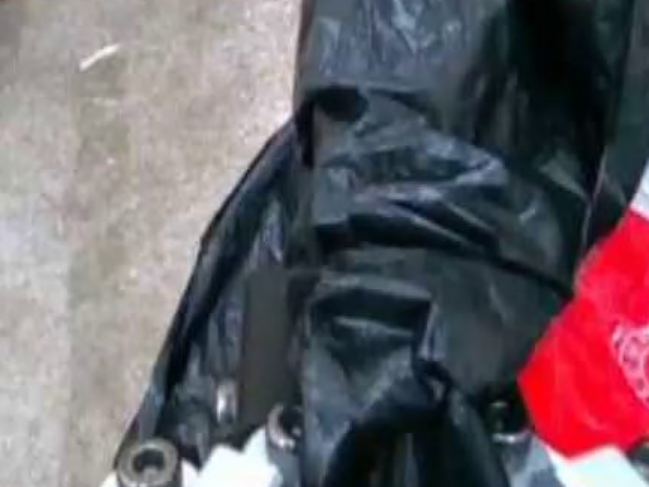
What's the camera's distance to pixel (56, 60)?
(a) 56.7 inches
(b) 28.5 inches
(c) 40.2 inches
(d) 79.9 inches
(b) 28.5 inches
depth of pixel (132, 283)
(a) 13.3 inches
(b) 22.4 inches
(b) 22.4 inches
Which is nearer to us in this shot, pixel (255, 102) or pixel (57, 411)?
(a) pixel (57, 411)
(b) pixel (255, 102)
(a) pixel (57, 411)
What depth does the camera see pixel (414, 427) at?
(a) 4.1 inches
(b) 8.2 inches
(a) 4.1 inches
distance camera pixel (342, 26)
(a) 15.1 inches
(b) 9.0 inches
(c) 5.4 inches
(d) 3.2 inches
(c) 5.4 inches
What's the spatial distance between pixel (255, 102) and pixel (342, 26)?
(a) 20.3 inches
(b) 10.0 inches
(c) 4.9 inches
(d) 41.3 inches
(a) 20.3 inches
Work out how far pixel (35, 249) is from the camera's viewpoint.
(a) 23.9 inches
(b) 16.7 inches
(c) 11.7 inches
(a) 23.9 inches
